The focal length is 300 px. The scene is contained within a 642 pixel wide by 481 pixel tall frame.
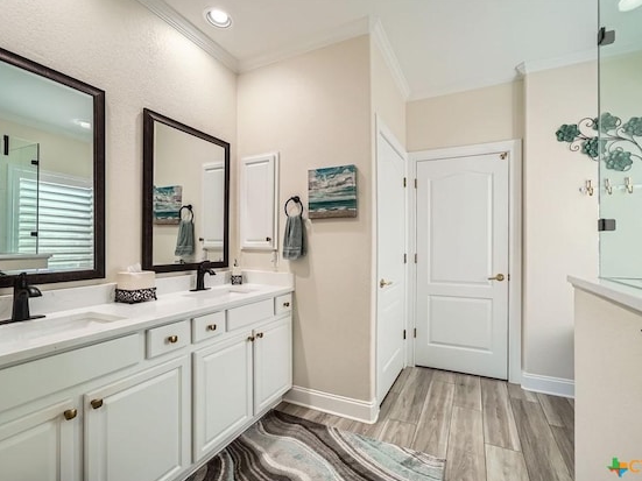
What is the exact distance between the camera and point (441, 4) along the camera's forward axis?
1837mm

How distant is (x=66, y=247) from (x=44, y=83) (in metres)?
0.79

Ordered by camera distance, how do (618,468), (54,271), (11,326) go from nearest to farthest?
(618,468)
(11,326)
(54,271)

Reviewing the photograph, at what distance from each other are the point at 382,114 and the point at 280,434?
237cm

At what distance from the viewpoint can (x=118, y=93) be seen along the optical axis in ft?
5.77

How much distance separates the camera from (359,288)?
6.69 feet

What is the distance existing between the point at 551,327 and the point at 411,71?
2498 mm

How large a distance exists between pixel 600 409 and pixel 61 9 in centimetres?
294

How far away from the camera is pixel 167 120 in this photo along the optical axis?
2.01 m

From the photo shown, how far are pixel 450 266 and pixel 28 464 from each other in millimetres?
2897

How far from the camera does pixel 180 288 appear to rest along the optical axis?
2066 millimetres

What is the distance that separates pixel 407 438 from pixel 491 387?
115cm

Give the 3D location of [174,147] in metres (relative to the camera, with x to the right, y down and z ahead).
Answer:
(-0.98, -0.63, 2.05)

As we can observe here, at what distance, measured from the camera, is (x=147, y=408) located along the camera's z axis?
50.9 inches

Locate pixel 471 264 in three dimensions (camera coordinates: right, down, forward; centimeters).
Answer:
(143, 23, 272)

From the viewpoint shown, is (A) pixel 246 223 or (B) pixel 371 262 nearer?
(B) pixel 371 262

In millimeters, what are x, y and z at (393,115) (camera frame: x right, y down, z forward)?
(643, -1096, 2580)

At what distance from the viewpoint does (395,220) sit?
2.62 m

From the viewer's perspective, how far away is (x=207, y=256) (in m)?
2.30

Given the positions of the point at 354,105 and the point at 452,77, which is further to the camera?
the point at 452,77

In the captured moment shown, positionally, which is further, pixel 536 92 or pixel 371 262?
pixel 536 92

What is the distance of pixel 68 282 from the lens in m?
1.55

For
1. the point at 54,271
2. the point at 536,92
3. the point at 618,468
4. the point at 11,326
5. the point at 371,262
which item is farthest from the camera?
the point at 536,92
